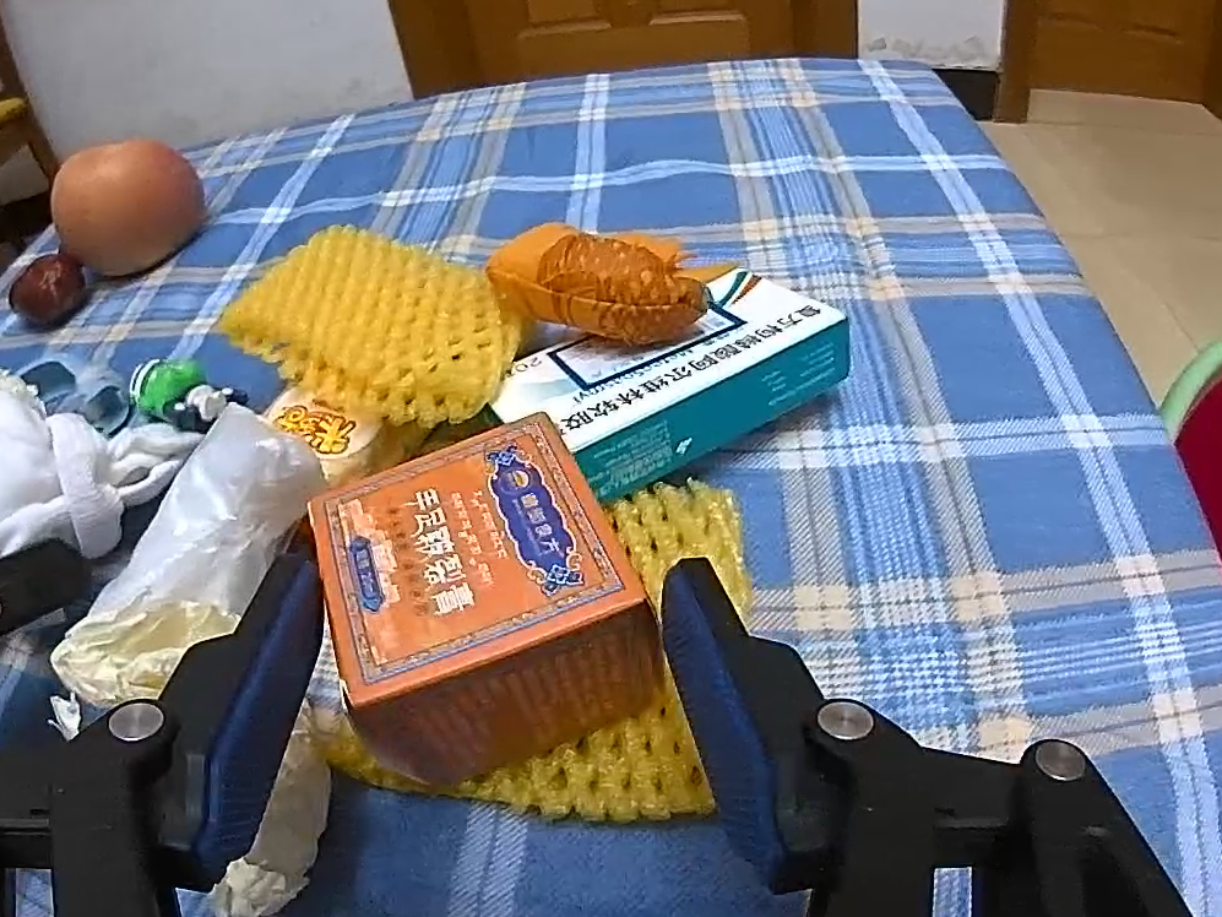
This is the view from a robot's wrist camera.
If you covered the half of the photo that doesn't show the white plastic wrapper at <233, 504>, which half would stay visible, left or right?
left
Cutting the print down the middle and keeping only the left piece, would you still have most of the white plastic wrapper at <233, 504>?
yes
